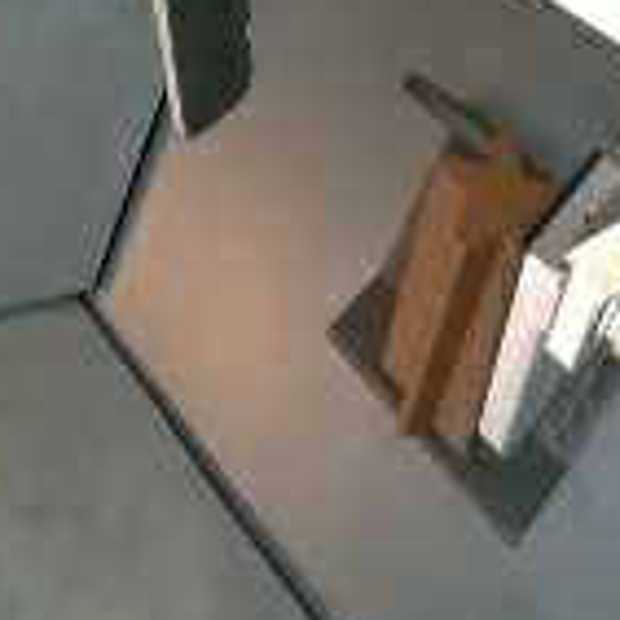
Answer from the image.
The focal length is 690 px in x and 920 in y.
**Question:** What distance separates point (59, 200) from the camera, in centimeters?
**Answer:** ~45.2cm

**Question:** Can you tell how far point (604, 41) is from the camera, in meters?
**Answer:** ~0.313m

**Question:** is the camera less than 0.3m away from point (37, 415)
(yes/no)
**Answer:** no

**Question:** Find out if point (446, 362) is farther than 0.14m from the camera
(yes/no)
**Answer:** yes

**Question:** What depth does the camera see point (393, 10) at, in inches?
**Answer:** ~14.3in

